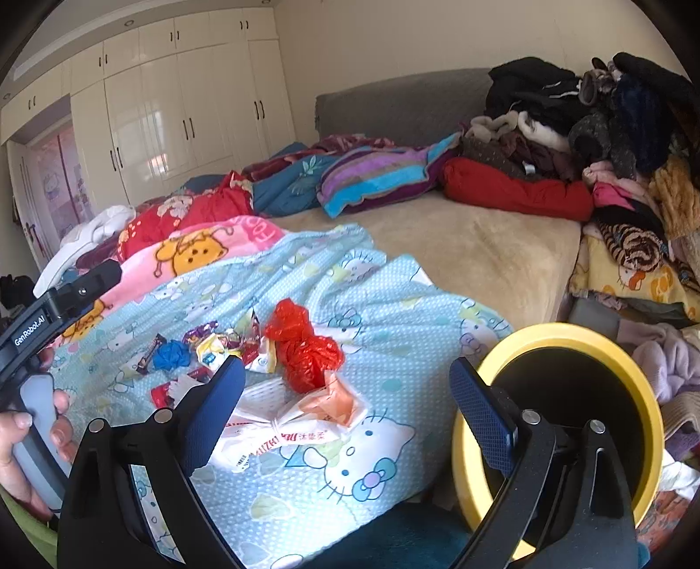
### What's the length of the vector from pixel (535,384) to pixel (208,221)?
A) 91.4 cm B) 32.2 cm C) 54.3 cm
A) 91.4 cm

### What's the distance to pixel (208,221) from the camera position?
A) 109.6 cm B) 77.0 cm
B) 77.0 cm

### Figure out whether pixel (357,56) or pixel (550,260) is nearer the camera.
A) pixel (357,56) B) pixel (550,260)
B) pixel (550,260)

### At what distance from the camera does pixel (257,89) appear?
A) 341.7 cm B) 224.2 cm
B) 224.2 cm

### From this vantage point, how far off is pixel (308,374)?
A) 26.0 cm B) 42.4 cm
A) 26.0 cm

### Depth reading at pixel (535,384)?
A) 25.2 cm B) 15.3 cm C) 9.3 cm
A) 25.2 cm

